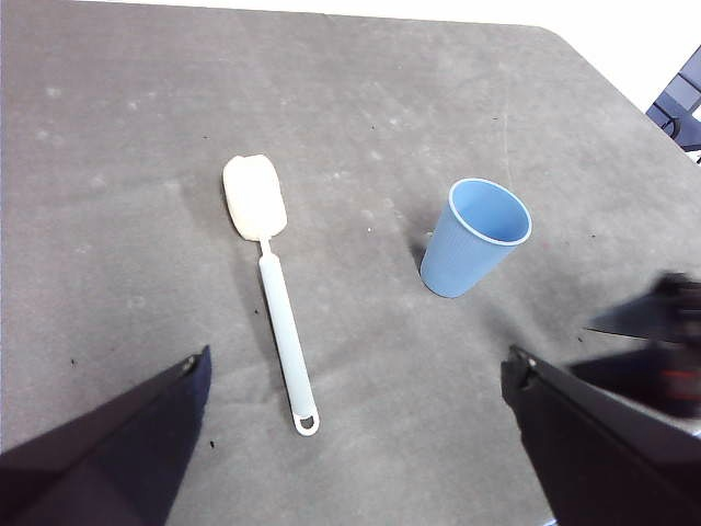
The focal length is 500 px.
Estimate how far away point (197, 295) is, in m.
0.445
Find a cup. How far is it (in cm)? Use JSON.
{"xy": [473, 237], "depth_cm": 43.2}
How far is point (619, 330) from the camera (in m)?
0.398
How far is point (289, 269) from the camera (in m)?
0.492
